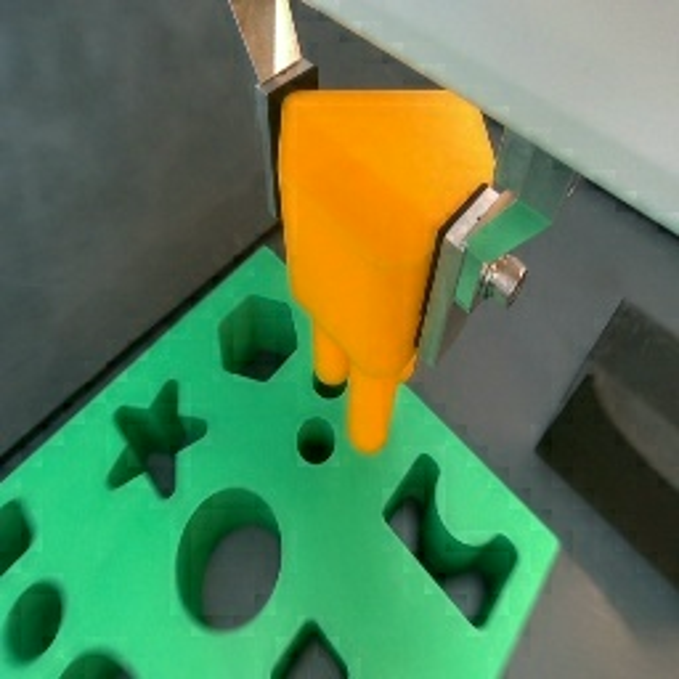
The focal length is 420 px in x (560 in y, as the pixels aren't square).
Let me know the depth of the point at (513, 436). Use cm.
28.6 cm.

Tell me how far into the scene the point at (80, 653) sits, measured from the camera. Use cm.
18.5 cm.

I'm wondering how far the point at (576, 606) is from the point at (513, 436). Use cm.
8.3 cm.

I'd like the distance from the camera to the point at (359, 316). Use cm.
13.1 cm.

